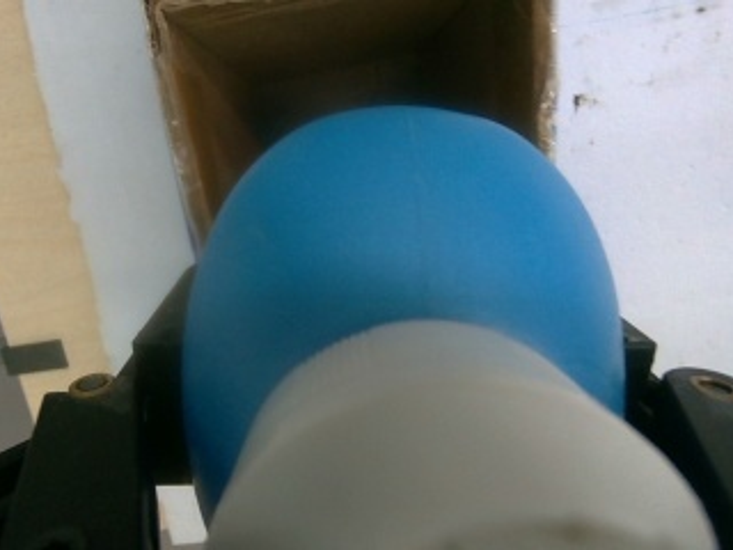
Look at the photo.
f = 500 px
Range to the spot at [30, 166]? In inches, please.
12
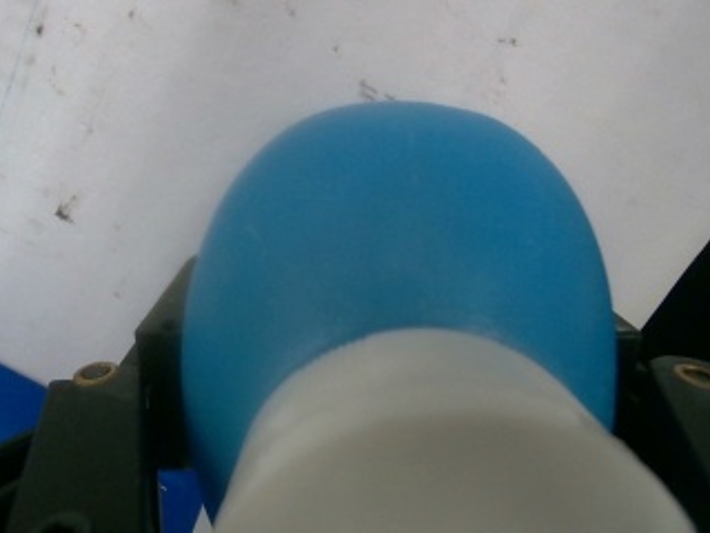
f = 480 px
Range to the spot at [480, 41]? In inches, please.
8
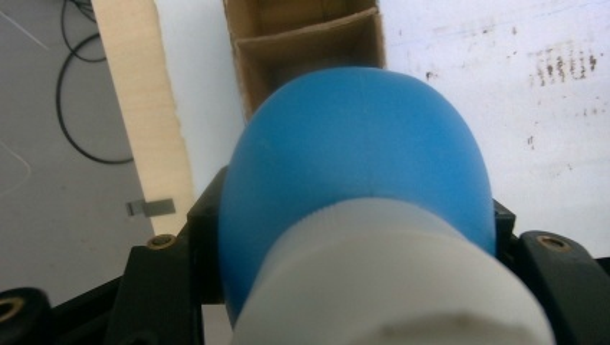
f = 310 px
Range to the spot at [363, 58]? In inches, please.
11
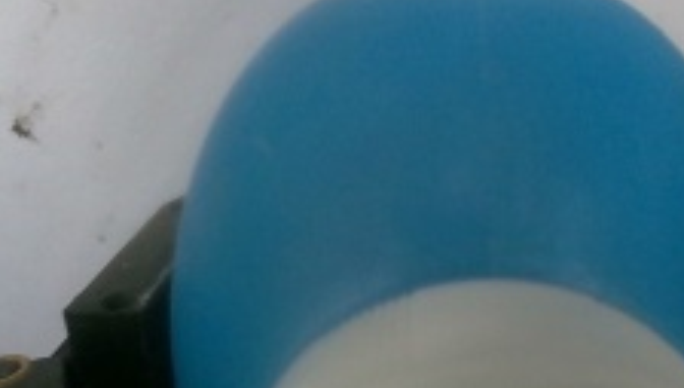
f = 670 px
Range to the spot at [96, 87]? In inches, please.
9
